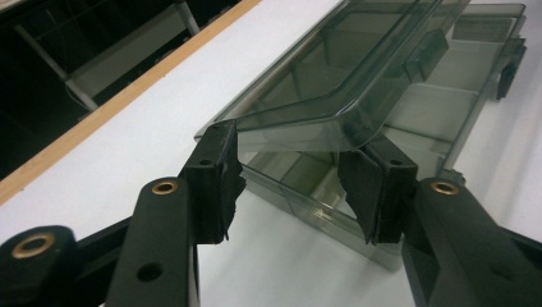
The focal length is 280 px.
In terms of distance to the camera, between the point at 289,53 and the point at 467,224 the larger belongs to the point at 289,53.
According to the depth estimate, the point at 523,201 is 5.7 in from the camera.
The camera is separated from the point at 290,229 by 6.8 in.
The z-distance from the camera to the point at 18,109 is 46.7 in.
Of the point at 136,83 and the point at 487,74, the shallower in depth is the point at 487,74.
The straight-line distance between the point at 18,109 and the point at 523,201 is 63.8 in.
